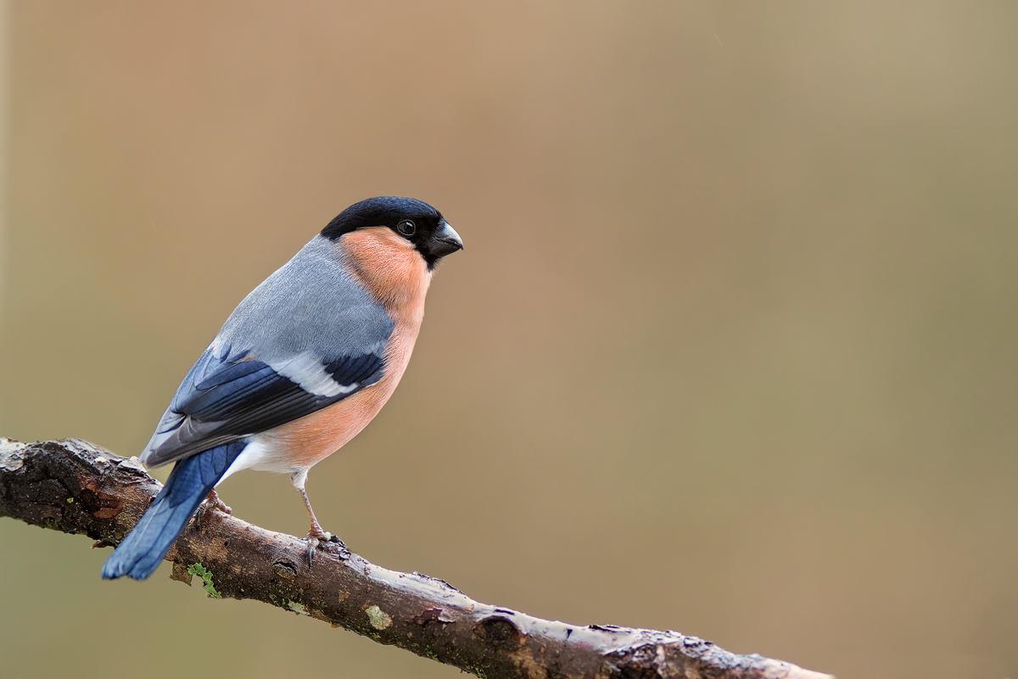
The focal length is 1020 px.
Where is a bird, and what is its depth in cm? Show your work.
Location: (294, 369)
Edges: (111, 577), (432, 208)
Span in the image = √((432 − 111)² + (577 − 208)²) = 489 px
Physical span ≈ 13.5 cm
Distance = focal length × physical span ÷ span in the image = 1020 × 13.5 ÷ 489 = 28.2 cm
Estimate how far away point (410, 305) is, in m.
0.310
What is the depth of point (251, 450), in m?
0.265
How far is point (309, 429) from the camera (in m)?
0.272
